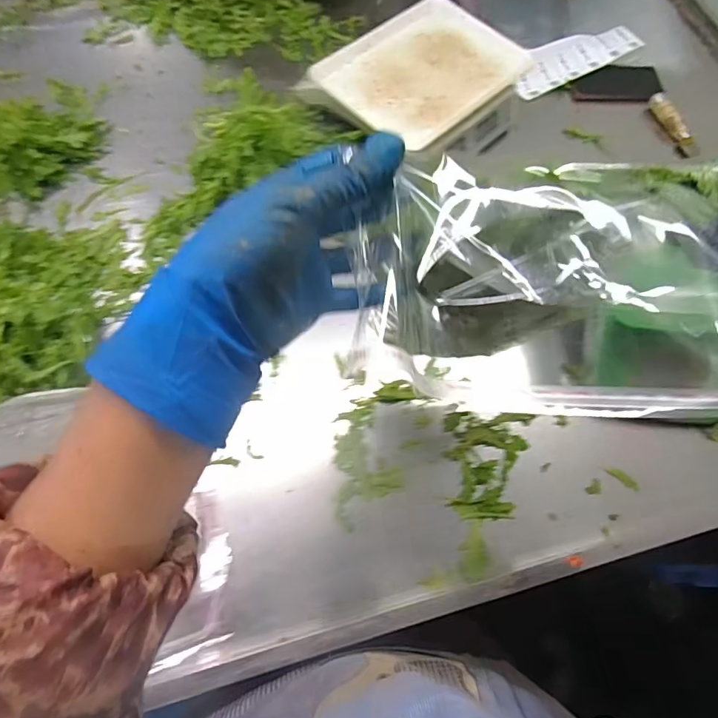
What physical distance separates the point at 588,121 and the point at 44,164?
83.1cm

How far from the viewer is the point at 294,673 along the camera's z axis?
0.43 m

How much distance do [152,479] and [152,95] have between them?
0.76 meters

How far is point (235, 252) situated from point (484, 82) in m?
0.64

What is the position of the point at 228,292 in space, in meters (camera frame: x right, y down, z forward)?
(-0.050, -0.025, 0.180)

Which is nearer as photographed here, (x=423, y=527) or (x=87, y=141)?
(x=423, y=527)

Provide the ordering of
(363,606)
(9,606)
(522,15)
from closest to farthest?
(9,606) < (363,606) < (522,15)

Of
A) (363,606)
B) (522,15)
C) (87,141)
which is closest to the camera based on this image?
(363,606)

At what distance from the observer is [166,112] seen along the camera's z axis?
72.3 cm

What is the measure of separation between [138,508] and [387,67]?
0.70 meters

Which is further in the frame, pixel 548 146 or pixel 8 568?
pixel 548 146

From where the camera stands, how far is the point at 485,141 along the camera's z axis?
70.1cm

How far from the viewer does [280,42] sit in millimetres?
788

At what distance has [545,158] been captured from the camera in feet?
2.46

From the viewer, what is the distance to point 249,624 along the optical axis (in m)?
0.47

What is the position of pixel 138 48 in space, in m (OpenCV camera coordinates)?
(-0.363, -0.510, 0.767)

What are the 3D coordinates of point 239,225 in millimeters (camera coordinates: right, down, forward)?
(-46, -52, 181)

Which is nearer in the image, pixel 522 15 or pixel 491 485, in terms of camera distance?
pixel 491 485

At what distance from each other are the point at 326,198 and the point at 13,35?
92.0cm

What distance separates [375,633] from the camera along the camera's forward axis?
479 mm

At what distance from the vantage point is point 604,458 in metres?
0.55

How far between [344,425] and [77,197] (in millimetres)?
493

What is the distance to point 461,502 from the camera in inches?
20.69
